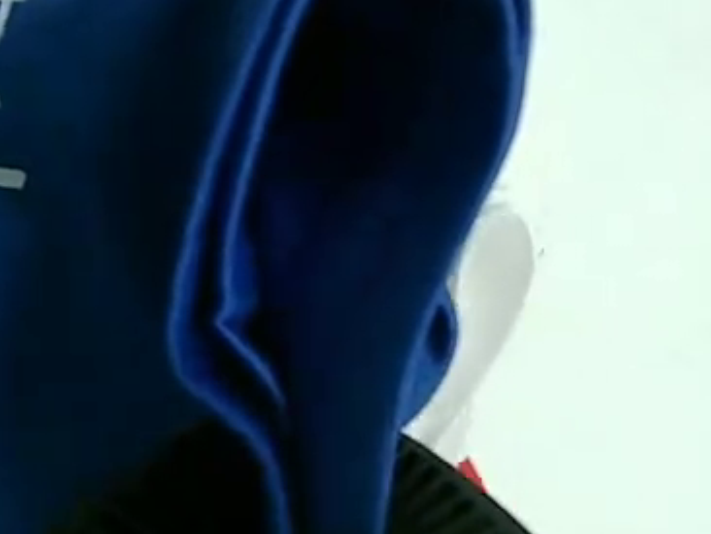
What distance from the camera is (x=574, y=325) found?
299mm

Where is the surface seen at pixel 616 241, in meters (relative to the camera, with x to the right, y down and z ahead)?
(0.091, -0.009, 0.309)

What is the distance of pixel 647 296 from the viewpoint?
1.020 feet

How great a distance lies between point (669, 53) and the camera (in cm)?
32.3

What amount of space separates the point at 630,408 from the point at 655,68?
0.12 meters

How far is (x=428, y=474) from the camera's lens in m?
0.11

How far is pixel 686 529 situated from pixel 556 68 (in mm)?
167

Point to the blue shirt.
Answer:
(35,327)

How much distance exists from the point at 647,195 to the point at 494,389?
0.304ft

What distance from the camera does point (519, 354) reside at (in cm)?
28.9

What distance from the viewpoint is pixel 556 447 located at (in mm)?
290

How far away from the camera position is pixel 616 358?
0.30 metres

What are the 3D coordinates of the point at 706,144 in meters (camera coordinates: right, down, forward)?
(0.128, -0.045, 0.325)

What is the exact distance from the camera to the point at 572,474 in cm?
29.1
